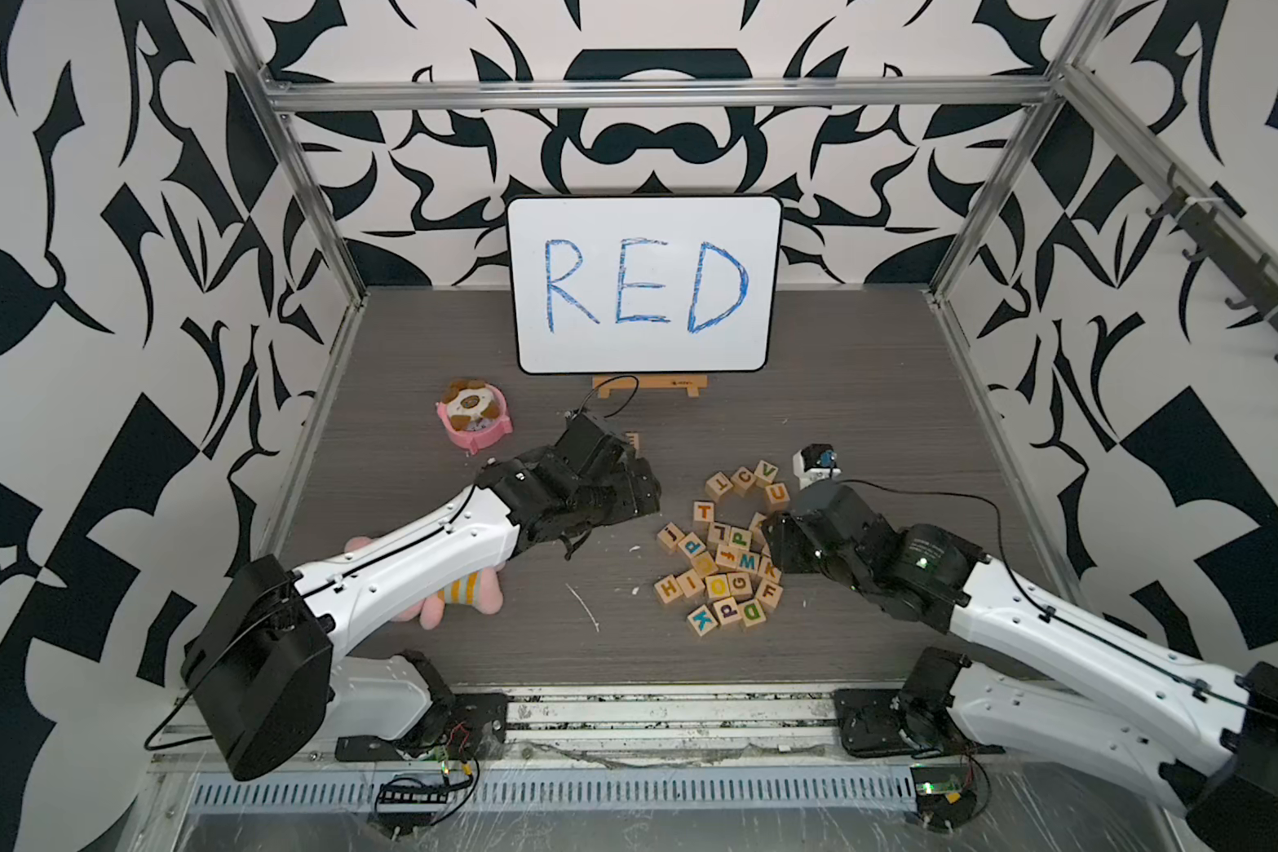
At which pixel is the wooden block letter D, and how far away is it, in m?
(752, 615), 0.815 m
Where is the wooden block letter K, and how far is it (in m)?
(702, 620), 0.812 m
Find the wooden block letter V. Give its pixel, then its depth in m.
(765, 474), 0.948 m
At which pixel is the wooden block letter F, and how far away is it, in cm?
(768, 593), 83.3 cm
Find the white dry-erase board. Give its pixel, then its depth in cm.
(599, 283), 97.1 cm
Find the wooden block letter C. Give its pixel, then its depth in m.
(743, 479), 0.937 m
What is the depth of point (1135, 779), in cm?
49.9
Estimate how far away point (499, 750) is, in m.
0.735
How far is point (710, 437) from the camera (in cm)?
102.2
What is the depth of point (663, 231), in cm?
93.8
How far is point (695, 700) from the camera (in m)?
0.786
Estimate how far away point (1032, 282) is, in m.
1.010
